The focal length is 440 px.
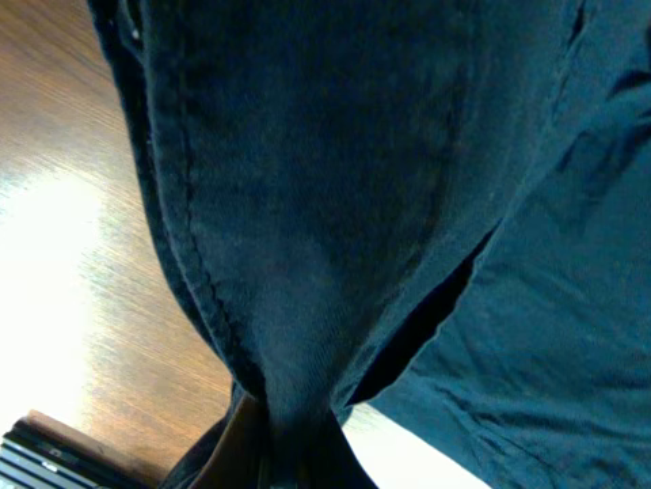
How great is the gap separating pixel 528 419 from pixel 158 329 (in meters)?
0.277

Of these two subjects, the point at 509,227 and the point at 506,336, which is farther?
the point at 506,336

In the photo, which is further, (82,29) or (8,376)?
(8,376)

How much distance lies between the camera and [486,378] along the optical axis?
0.314 m

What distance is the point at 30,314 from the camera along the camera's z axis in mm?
339

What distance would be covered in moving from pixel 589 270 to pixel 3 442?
49.7 centimetres

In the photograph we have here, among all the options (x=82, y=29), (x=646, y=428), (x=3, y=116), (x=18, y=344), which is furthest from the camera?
(x=18, y=344)

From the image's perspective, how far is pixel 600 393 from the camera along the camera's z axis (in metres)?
0.308

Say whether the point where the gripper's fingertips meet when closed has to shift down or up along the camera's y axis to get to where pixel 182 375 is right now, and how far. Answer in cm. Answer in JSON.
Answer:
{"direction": "down", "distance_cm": 7.2}

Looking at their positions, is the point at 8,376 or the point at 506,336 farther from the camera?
the point at 8,376

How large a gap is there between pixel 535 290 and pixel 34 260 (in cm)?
35.8

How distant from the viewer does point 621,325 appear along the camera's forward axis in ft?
0.964

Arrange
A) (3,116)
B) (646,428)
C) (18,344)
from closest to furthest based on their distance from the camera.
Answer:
(3,116) < (646,428) < (18,344)

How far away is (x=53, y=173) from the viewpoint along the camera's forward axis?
0.291m

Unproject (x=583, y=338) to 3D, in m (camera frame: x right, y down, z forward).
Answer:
(0.167, 0.061, 0.300)

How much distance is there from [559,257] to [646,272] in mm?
50

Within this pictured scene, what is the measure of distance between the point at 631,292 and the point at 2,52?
1.392 ft

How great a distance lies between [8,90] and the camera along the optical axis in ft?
0.893

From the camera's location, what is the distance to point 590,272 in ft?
0.934

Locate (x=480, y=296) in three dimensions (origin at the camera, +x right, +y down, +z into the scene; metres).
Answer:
(0.101, 0.034, 0.299)

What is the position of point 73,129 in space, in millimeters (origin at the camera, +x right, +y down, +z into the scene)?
(-167, -76, 278)

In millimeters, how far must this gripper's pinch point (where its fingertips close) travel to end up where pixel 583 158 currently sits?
242

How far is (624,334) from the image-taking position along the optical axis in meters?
0.296

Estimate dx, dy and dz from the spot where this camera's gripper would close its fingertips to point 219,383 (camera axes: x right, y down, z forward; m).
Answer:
(-0.077, 0.077, 0.251)

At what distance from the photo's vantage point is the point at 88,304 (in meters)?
0.329

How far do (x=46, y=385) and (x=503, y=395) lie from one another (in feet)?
1.225

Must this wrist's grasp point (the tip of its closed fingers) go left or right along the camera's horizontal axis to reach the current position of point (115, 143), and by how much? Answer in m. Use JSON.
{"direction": "left", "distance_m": 0.129}
